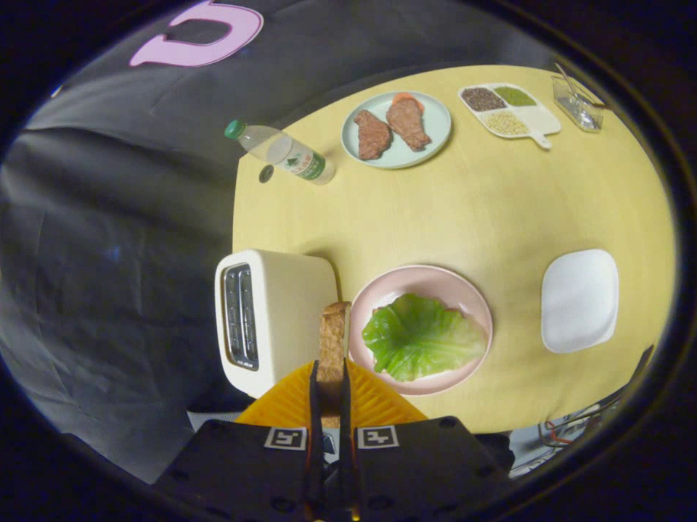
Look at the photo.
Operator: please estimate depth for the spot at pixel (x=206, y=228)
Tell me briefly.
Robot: Roughly 738mm from the viewpoint.
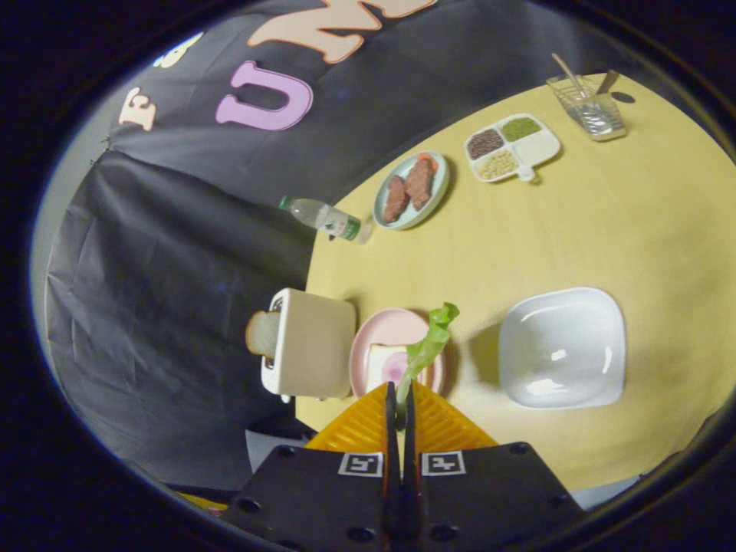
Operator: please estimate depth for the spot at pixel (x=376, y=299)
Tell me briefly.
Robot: Roughly 505mm from the viewpoint.
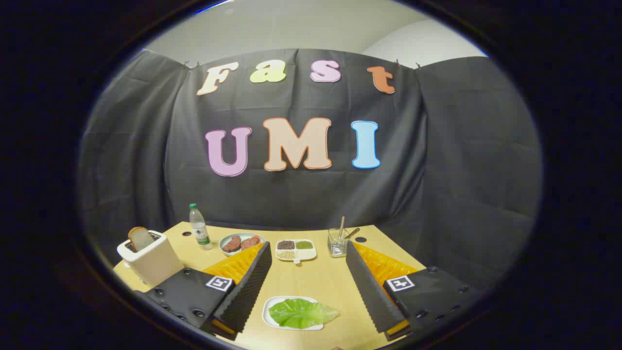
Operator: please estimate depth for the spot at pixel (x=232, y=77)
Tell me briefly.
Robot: Roughly 719mm from the viewpoint.
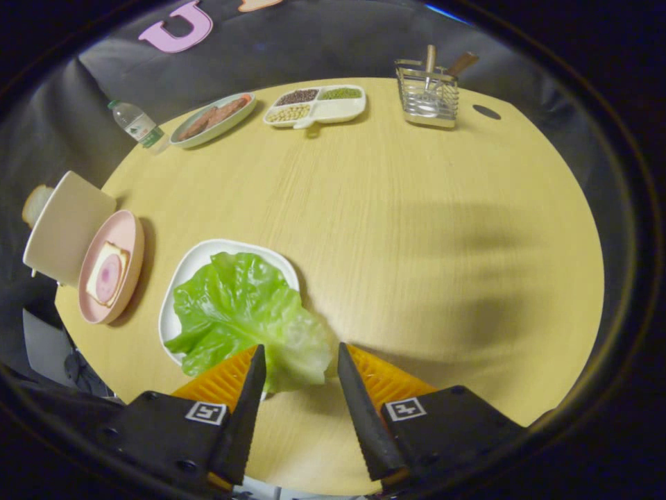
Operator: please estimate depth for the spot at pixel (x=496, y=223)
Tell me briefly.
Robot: Roughly 180mm from the viewpoint.
